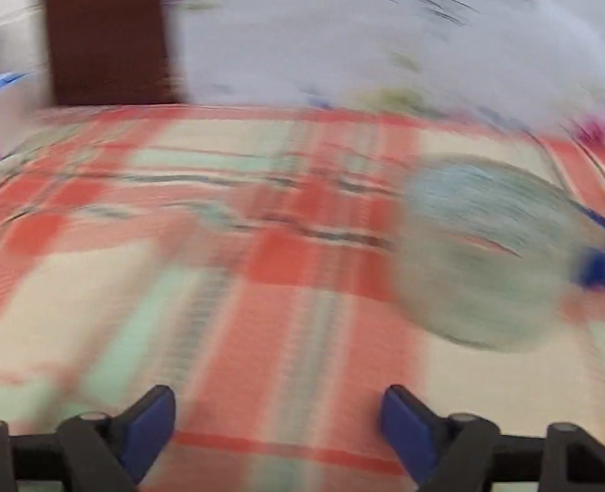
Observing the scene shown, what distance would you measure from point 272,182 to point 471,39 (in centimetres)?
24.5

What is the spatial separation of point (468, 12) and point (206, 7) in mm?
234

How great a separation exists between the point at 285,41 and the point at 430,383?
34.2 centimetres

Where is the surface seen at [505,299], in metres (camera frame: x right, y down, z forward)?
(0.077, 0.019, 0.165)

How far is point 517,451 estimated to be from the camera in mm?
83

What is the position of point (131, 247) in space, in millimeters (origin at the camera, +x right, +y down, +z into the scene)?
(-79, 0, 206)

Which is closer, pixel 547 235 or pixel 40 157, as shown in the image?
pixel 547 235

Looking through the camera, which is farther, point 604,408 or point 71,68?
point 71,68

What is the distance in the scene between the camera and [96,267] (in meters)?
0.202

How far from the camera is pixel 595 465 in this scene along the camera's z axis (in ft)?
0.235

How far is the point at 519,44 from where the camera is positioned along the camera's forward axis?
363 millimetres

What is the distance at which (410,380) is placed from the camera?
16.3 cm

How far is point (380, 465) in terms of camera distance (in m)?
0.134

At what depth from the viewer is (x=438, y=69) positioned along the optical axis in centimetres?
39.2

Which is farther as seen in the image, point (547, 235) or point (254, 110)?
point (254, 110)

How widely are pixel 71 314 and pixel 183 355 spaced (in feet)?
0.158

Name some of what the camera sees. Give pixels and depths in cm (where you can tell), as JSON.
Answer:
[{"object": "blue roll", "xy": [599, 259], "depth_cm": 20.2}, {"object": "clear tape roll", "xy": [483, 254]}]

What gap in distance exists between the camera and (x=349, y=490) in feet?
0.416
